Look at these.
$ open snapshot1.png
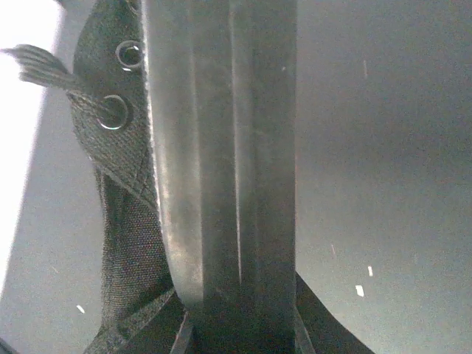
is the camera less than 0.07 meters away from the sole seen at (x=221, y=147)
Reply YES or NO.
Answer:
YES
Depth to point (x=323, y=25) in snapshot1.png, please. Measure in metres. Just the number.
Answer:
0.284
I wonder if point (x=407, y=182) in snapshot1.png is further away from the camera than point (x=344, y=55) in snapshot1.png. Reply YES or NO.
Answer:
NO
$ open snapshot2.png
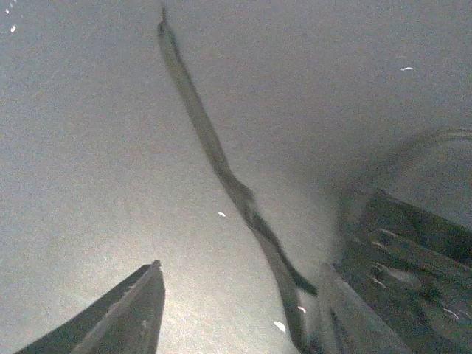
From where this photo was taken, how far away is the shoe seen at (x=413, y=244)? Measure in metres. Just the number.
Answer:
0.136
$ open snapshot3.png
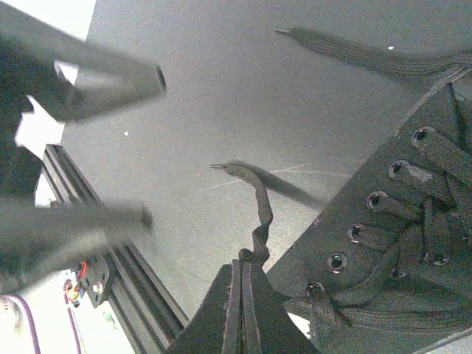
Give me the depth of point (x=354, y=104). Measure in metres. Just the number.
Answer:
0.184
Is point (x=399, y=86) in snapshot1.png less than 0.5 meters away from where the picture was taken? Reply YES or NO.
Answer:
YES
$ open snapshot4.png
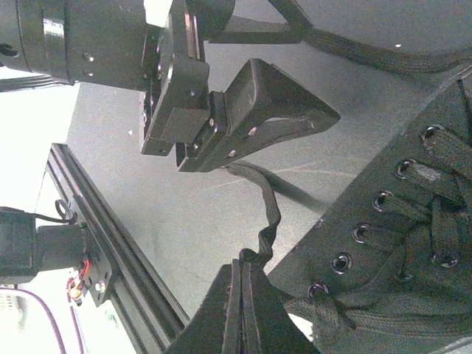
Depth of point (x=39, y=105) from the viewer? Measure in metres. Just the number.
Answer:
0.590
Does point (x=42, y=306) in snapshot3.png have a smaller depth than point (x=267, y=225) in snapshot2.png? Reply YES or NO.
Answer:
NO
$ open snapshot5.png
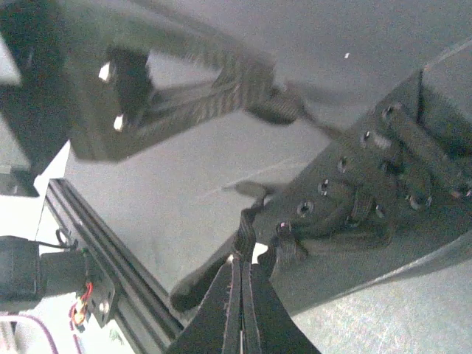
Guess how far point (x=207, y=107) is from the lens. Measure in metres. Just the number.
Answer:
0.123
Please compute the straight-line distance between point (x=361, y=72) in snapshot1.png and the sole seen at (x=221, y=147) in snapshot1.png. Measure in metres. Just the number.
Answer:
0.251
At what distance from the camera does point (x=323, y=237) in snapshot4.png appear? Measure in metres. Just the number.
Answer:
0.135
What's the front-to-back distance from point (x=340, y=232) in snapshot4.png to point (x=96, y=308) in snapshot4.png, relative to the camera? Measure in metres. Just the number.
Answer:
0.271
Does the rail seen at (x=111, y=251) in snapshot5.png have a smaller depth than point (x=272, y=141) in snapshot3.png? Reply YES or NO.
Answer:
NO
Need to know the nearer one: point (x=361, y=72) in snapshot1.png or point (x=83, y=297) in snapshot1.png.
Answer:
point (x=361, y=72) in snapshot1.png
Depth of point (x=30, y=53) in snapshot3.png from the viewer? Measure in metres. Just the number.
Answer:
0.118
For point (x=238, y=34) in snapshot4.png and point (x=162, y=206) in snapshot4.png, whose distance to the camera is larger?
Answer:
point (x=162, y=206) in snapshot4.png
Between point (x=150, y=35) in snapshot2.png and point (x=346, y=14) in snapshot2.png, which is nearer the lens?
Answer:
point (x=346, y=14) in snapshot2.png
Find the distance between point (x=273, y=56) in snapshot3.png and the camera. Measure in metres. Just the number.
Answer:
0.231
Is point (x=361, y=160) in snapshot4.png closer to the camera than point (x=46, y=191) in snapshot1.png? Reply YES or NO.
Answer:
YES
